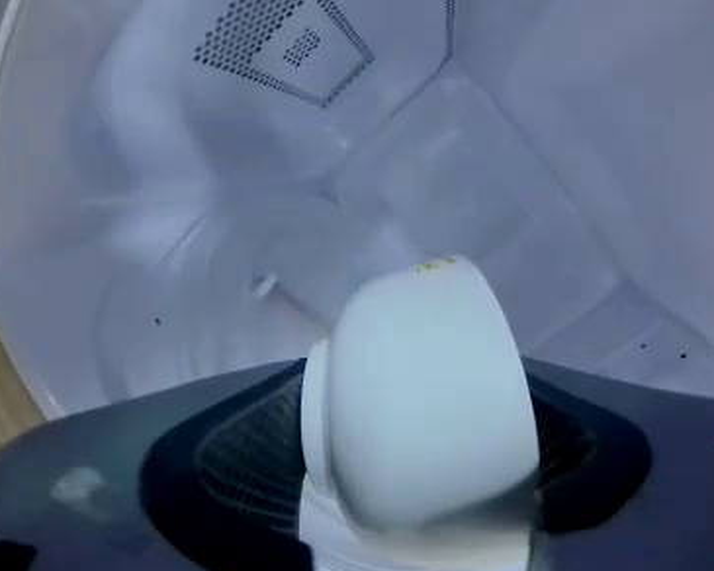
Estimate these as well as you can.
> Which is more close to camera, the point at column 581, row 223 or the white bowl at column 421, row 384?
white bowl at column 421, row 384
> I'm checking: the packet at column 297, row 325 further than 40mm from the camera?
not in frame
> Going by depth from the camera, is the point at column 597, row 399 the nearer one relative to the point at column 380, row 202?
yes
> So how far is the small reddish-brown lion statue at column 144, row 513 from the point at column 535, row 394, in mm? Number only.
not in view
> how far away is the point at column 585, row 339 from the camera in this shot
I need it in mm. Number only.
242
